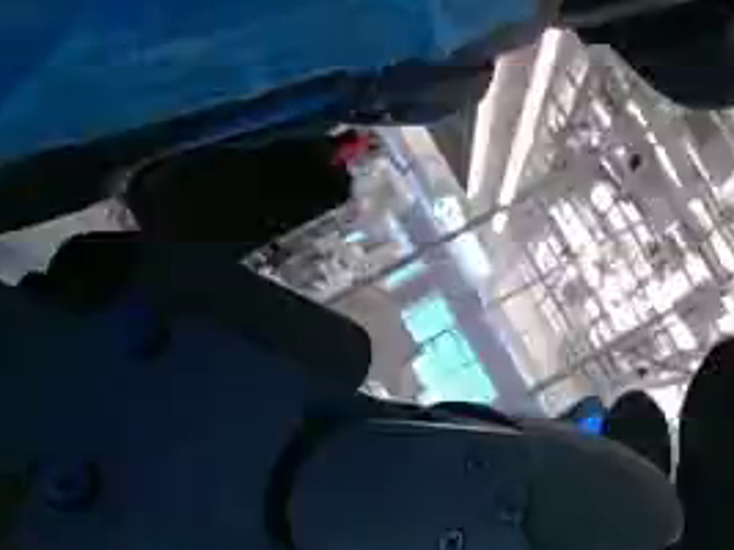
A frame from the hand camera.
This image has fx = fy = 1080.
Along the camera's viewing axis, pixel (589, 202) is 543.4 cm out.
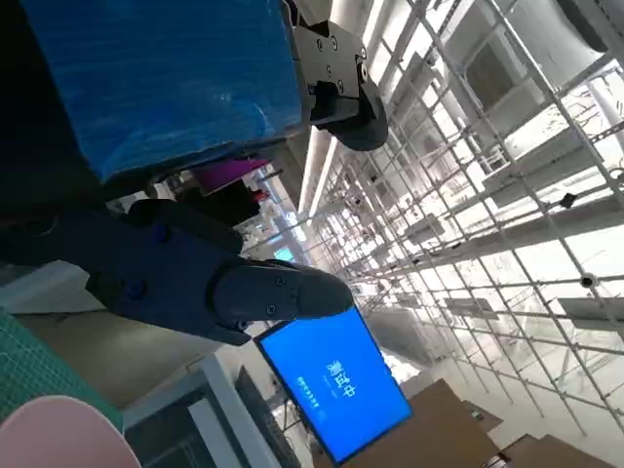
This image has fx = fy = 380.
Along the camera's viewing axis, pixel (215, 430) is 99.9 cm out.
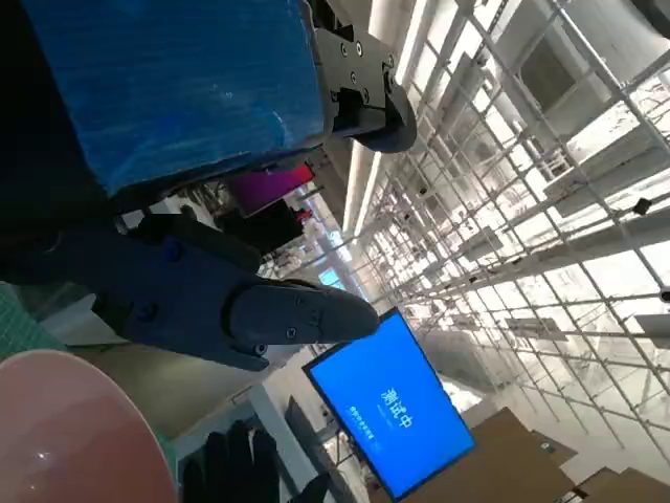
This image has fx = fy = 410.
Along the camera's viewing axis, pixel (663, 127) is 225.9 cm out.
